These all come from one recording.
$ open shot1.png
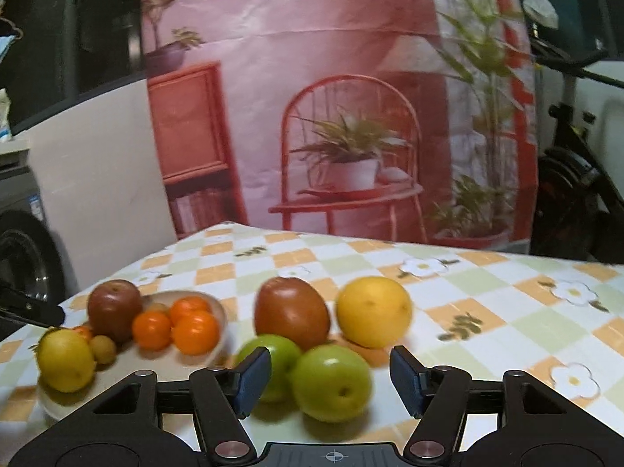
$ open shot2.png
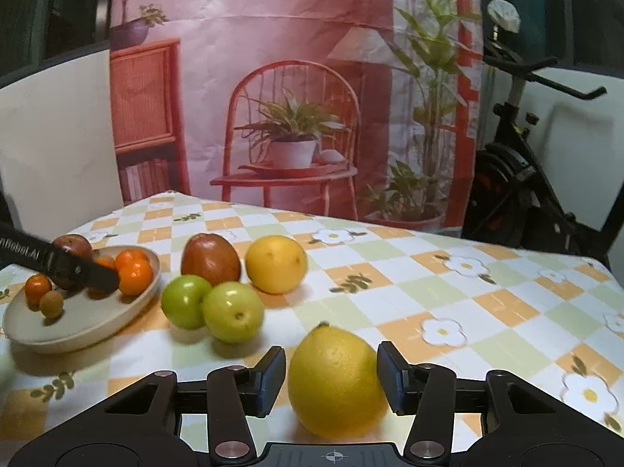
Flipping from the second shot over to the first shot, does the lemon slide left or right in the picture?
Right.

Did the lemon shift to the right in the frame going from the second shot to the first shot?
Yes.

